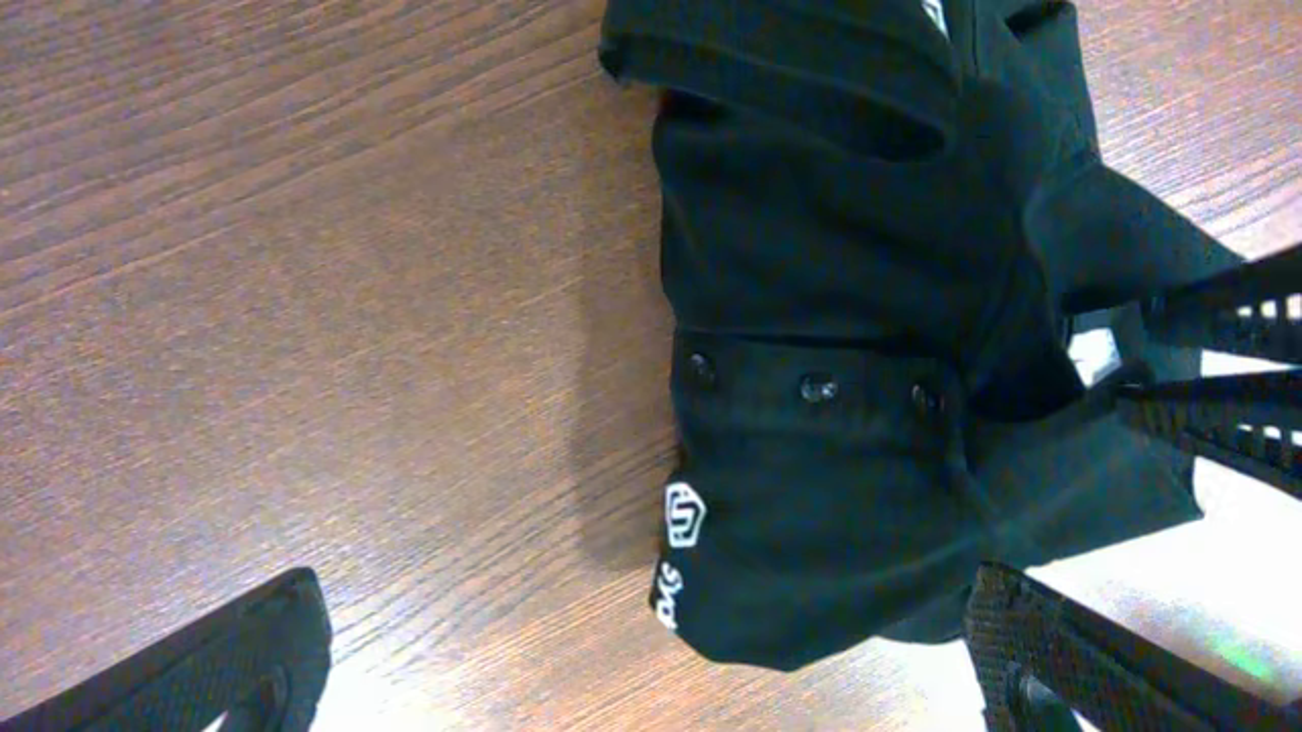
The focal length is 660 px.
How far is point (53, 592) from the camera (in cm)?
21.9
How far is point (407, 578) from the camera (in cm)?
24.7
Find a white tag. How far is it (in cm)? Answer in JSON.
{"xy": [1095, 356], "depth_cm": 26.2}
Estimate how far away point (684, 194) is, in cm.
20.8
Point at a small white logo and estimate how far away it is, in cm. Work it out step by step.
Pixel: (682, 519)
Opposite edges: (685, 482), (685, 547)
Apparent size = 547 - 482 = 65 px
Real size ≈ 2.3 cm
Depth = focal length · real size / apparent size = 660 · 2.3 / 65 = 23.4 cm
